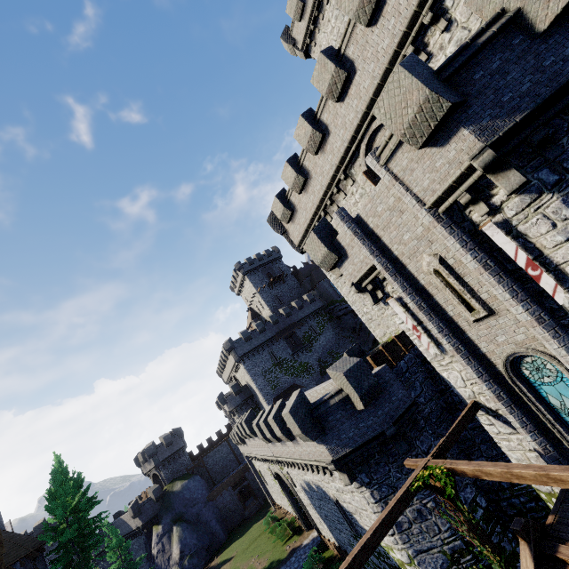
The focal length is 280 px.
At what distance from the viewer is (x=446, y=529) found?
12375 millimetres

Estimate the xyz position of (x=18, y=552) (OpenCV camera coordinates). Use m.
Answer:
(-22.35, 22.49, 23.88)

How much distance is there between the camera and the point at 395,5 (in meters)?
10.6

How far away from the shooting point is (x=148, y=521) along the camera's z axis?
140 ft

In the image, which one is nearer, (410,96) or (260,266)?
(410,96)

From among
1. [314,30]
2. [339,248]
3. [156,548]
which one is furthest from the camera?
[156,548]

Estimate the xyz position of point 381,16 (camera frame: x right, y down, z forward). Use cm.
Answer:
(378, -1040, 1104)

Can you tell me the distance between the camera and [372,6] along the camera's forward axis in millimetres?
10898

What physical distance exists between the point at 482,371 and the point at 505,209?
18.5 feet

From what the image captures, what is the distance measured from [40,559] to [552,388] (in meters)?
41.9

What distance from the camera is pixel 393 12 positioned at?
35.1 feet

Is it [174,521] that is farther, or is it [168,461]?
[168,461]

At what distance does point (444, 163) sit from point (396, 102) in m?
2.21

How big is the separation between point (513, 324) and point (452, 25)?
10292 millimetres

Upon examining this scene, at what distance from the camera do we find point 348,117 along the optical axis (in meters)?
14.0

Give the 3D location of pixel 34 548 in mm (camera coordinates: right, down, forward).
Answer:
(-22501, 23700, 25578)

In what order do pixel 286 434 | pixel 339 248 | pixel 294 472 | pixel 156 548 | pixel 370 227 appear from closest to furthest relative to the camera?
pixel 370 227 → pixel 339 248 → pixel 286 434 → pixel 294 472 → pixel 156 548

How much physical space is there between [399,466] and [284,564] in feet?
70.8

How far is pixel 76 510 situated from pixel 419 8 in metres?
44.0

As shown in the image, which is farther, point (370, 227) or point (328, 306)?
point (328, 306)

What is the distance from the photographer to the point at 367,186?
49.8ft

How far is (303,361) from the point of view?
49.9 metres

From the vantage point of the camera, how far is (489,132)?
7340 mm
